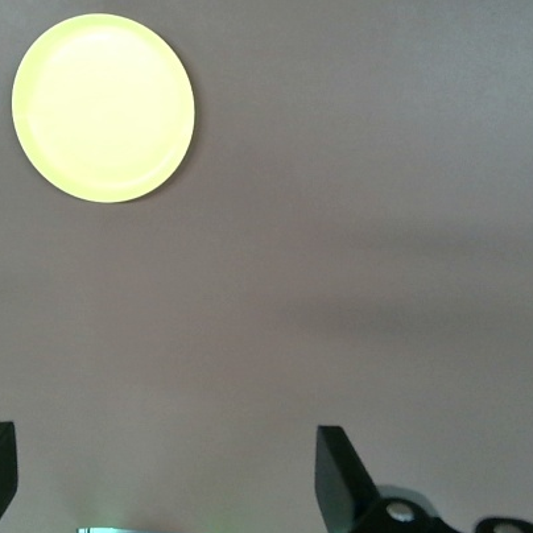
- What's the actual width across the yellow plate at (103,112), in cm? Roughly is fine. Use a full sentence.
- In reality, the yellow plate at (103,112) is 18 cm wide.
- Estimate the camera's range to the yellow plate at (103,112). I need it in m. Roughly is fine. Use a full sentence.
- Seen from the camera, the yellow plate at (103,112) lies at a depth of 0.53 m.
